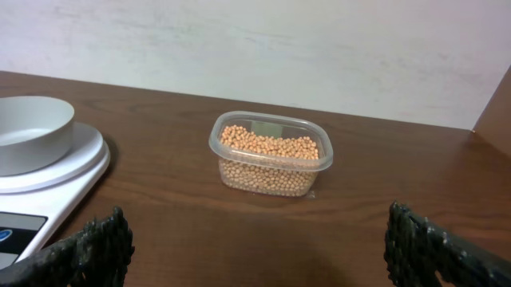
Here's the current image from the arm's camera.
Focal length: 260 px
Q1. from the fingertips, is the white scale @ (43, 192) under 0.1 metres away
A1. No.

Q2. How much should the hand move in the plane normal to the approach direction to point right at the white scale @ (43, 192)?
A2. 0.229 metres to the left; 0.094 metres down.

